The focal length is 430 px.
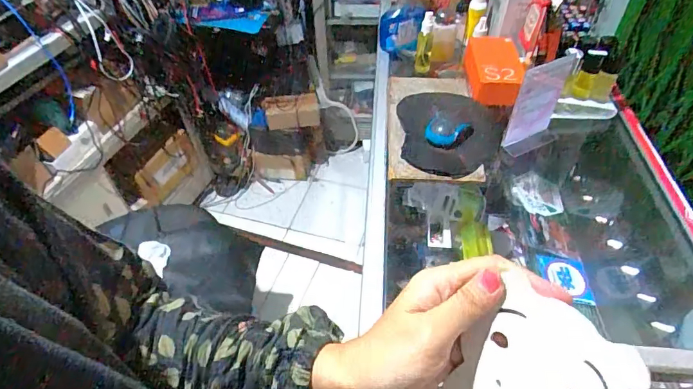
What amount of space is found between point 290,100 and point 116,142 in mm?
650

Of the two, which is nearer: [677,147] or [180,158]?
[677,147]

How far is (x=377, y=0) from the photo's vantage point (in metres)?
1.628

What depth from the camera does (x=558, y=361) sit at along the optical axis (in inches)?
9.52

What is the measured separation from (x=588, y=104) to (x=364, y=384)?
76.3 centimetres

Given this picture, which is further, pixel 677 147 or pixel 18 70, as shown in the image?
pixel 677 147

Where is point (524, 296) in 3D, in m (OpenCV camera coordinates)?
(0.105, 0.060, 0.255)

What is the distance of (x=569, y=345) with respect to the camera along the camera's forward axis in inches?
9.37

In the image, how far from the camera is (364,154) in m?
2.010

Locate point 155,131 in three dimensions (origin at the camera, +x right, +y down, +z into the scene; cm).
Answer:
(-68.0, -22.3, 154.2)

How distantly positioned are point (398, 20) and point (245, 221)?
1.156 m

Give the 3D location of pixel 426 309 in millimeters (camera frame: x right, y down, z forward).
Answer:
(48, 69, 262)

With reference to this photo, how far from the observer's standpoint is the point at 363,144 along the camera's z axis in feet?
6.654

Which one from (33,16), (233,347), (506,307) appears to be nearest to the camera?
(506,307)

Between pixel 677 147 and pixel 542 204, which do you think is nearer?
pixel 542 204

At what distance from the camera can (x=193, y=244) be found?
118.1 centimetres

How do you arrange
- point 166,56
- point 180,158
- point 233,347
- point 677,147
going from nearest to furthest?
point 233,347
point 677,147
point 166,56
point 180,158

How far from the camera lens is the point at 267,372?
0.287 m

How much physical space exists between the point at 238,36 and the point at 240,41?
0.085 feet

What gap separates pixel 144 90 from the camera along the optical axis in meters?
1.430

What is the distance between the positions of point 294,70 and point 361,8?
1.156 feet

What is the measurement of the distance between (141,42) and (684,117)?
5.280ft

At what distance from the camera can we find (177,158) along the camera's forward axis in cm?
169.8
